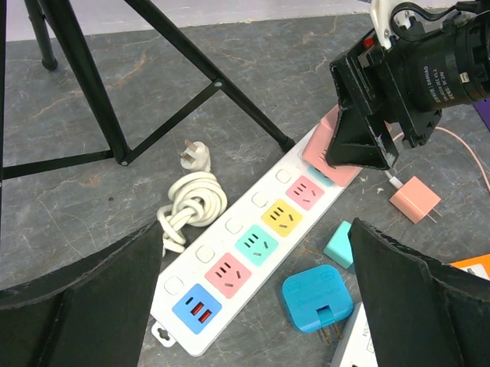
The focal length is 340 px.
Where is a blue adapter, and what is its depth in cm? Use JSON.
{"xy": [315, 292], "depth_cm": 34.1}
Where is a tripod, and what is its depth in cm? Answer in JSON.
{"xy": [69, 38], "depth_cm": 24.8}
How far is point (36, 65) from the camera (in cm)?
47.2
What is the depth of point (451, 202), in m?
0.43
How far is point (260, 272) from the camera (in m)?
0.33
